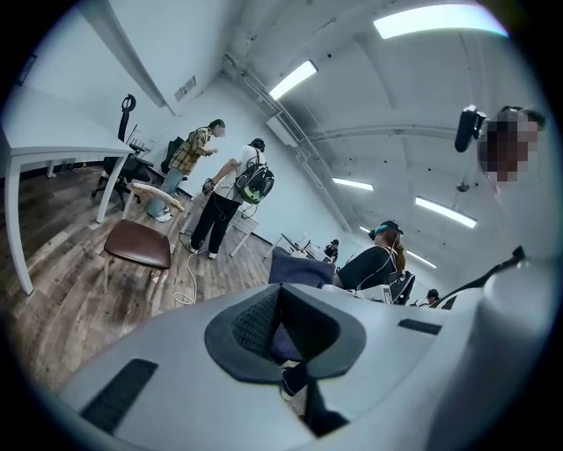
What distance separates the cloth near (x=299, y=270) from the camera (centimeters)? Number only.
17.9
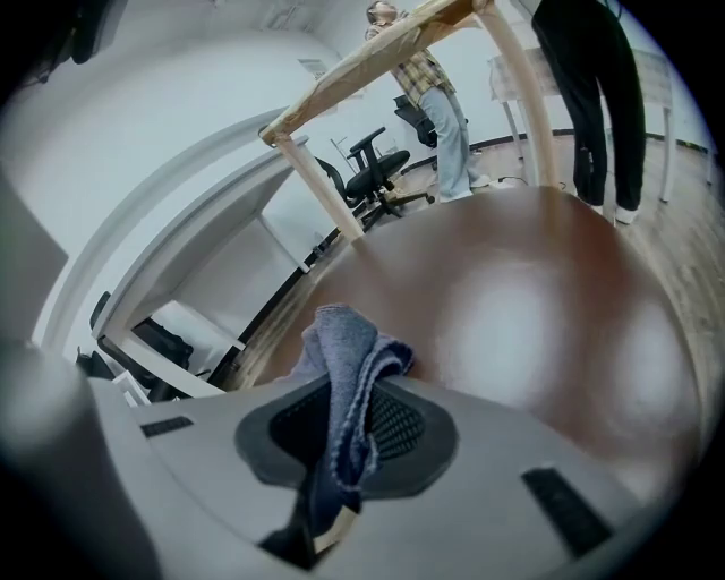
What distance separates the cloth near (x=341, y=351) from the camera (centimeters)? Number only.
9.0
